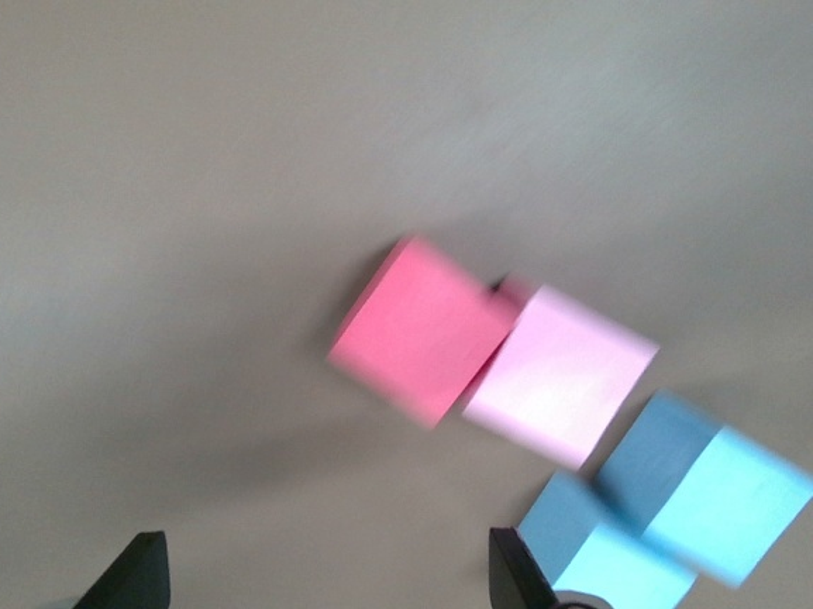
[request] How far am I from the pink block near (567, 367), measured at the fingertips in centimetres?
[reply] 13.7
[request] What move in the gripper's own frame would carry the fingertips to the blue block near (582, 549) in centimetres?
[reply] right by 11.8, down by 5.4 and forward by 9.5
